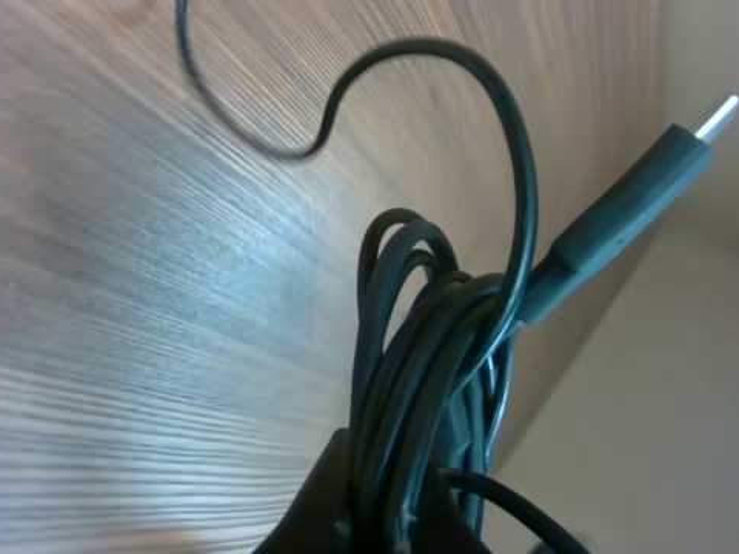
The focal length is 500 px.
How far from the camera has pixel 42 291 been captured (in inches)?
8.17

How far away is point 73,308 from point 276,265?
0.106 m

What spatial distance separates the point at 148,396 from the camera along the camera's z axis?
27.1 cm

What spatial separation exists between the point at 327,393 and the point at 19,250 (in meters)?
0.243

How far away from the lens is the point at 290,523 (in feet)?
0.197

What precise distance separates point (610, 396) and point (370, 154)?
0.752m

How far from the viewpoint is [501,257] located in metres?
0.491

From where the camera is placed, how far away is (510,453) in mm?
891

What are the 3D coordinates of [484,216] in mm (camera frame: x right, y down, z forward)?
(100, -53, 432)

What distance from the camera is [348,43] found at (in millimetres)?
255

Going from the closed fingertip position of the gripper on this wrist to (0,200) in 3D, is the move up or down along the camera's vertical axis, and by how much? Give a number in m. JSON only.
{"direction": "up", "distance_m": 0.062}

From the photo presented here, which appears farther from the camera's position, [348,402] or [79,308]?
[348,402]

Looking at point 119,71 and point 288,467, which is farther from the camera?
point 288,467

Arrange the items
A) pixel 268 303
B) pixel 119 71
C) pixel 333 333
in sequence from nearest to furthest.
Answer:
pixel 119 71 < pixel 268 303 < pixel 333 333

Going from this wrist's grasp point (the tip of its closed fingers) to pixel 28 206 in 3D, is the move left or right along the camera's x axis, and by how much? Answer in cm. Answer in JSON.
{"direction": "left", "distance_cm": 13.0}

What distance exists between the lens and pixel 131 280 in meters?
0.233

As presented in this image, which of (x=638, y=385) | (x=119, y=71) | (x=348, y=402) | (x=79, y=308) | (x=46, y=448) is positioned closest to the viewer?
(x=119, y=71)

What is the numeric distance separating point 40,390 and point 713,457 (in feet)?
2.941

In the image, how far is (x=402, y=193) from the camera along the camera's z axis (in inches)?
13.39

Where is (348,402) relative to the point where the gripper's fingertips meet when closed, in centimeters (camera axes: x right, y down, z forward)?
(-1.8, 7.1, 32.4)

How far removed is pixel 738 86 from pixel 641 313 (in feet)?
1.488

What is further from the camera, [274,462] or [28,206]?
[274,462]

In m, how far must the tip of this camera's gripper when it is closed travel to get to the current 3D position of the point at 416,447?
0.029

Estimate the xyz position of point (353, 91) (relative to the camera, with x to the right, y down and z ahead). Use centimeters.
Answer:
(-0.9, -10.0, 27.1)

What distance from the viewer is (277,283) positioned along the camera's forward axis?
29.8 centimetres

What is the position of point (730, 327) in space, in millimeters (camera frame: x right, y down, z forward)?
(597, 83, 804)

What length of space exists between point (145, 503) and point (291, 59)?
273 mm
